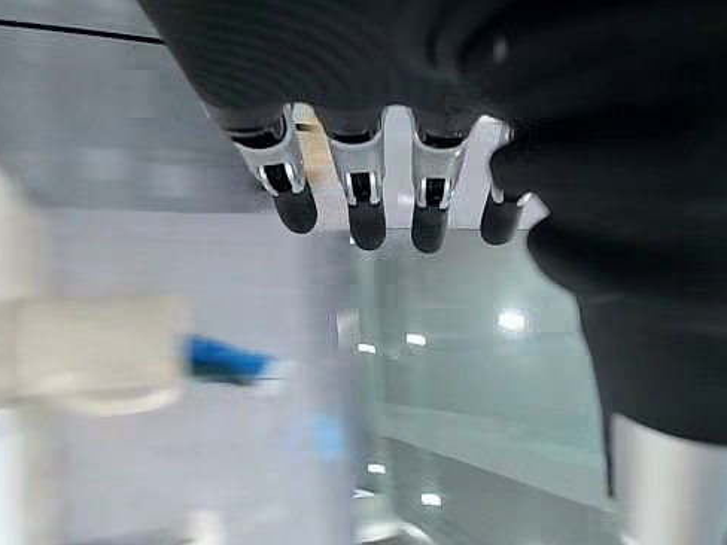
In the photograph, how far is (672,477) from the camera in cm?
7.1

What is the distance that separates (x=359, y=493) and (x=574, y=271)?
1.906 ft

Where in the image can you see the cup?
[85,353]

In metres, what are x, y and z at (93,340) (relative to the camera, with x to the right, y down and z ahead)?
(-0.218, 0.057, 0.398)

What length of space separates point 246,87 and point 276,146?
5.2 centimetres

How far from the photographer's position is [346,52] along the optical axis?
2.60 inches

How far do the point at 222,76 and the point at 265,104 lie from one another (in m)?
0.014

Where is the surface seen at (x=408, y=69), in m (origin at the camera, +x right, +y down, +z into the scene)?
(0.006, -0.028, 0.067)

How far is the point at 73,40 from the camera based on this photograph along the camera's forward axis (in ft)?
1.762

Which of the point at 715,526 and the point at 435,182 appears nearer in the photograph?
the point at 715,526

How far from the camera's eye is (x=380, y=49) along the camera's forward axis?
6.3 cm

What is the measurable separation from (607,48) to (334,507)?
61.3cm

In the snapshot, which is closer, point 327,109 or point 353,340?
point 327,109

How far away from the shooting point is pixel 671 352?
0.223 feet

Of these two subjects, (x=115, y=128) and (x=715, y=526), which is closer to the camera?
(x=715, y=526)

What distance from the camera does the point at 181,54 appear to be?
0.281 ft

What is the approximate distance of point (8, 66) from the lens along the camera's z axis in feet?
1.676

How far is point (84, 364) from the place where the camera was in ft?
1.295
